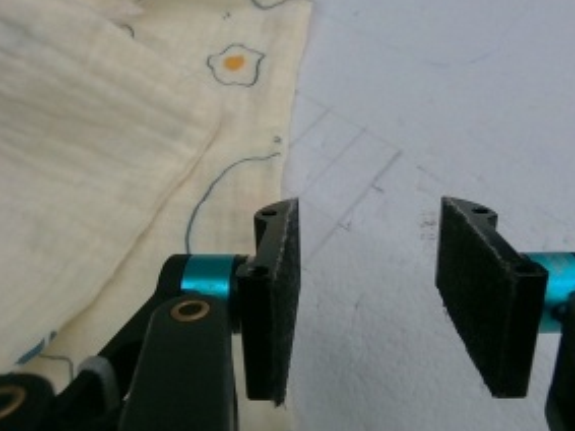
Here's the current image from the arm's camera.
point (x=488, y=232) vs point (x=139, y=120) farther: Point (x=139, y=120)
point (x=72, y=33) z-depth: 180 millimeters
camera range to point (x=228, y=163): 190 millimeters
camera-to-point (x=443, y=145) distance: 196 millimeters
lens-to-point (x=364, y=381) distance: 142 millimeters
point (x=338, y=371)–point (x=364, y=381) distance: 9 millimeters
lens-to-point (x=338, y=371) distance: 144 millimeters
